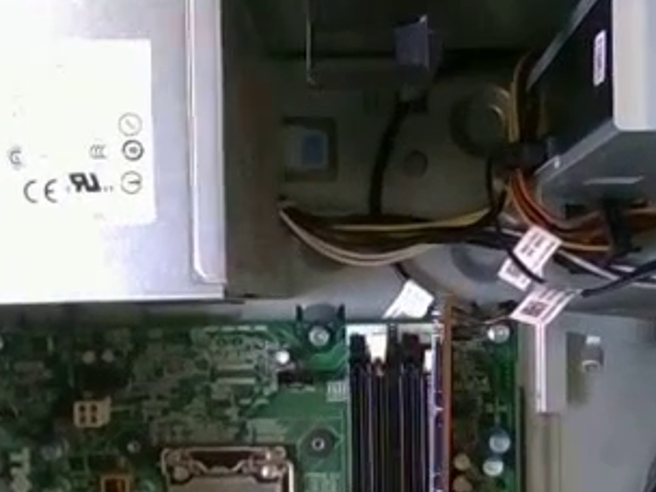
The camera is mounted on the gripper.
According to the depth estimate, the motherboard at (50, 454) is 0.339 m from the camera.
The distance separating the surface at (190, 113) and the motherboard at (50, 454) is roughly 0.191 m.
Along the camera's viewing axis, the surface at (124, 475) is 0.338 m out.
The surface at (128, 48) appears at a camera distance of 0.208 m.
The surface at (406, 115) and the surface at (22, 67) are 0.182 m apart.
